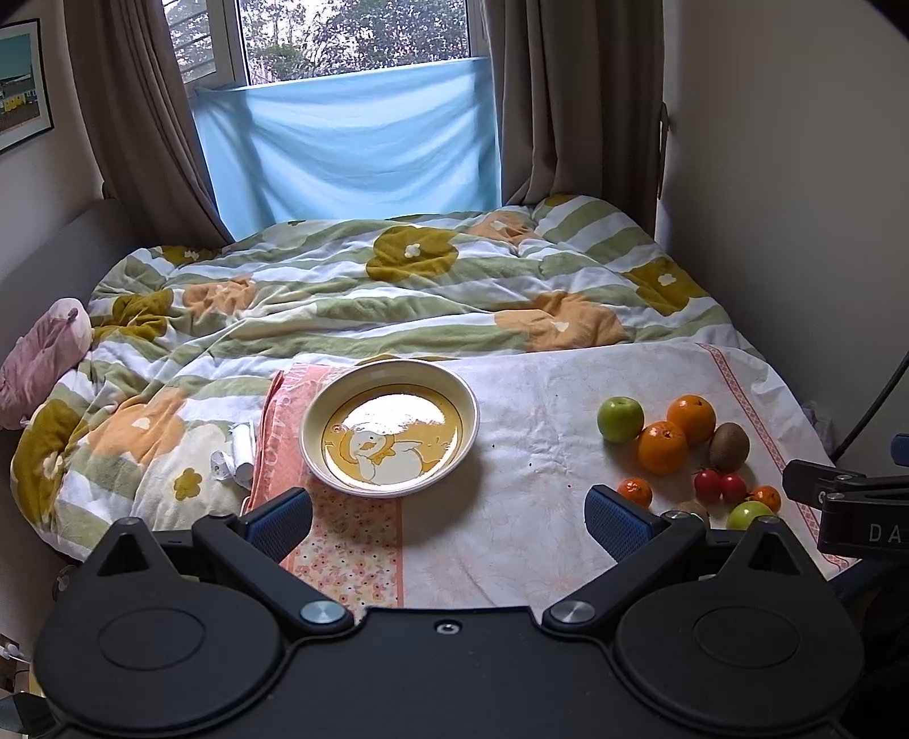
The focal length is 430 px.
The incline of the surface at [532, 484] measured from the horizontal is 0 degrees.
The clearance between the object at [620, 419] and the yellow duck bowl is 0.130 metres.
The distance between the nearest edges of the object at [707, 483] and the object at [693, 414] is 0.042 metres.
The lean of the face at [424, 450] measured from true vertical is 88 degrees.
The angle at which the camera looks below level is 41 degrees.
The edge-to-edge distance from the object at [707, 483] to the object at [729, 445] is 0.012 metres.
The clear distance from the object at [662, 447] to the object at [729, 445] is 0.033 metres.
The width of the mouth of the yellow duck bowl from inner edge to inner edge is 0.187 metres.
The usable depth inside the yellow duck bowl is 0.028 metres.
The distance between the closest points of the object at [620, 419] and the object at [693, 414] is 0.037 metres.
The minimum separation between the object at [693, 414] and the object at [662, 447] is 0.019 metres.
